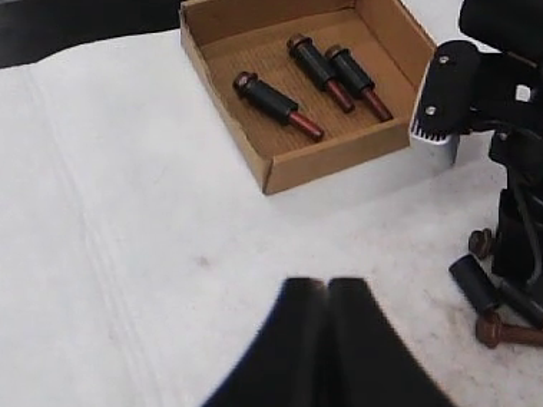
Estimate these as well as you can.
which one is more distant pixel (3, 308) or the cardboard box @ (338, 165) The cardboard box @ (338, 165) is the farther one.
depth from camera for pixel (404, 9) About 52 centimeters.
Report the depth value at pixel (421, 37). Estimated at 50 centimeters.
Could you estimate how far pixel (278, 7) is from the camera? Around 53 centimeters.
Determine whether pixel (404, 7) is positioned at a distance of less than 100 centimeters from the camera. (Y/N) Y
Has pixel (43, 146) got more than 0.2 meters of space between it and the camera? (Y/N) Y
